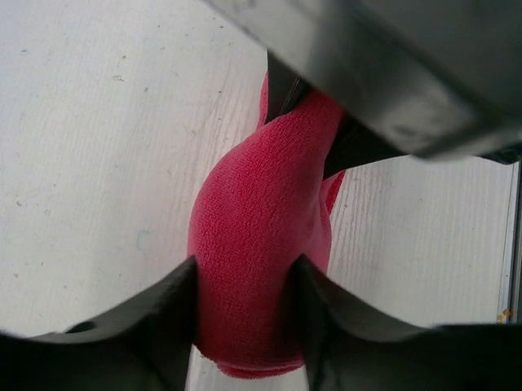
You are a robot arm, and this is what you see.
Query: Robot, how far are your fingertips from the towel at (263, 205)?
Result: 0.034m.
